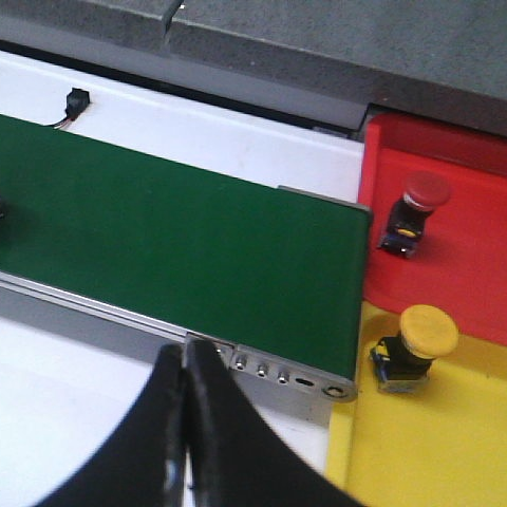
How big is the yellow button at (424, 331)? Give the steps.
Real size ≈ 3.6 cm
Opposite edges: (401, 331), (457, 331)
Size in the image = 457 − 401 = 56 px
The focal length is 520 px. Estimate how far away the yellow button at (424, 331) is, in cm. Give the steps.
Distance from the camera = focal length × real size ÷ size in the image = 520 × 3.6 ÷ 56 = 33.4 cm
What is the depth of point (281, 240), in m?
0.398
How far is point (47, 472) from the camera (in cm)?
34.8
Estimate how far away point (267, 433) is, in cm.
7.7
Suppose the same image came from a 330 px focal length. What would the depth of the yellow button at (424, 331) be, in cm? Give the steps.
Distance from the camera = focal length × real size ÷ size in the image = 330 × 3.6 ÷ 56 = 21.2 cm
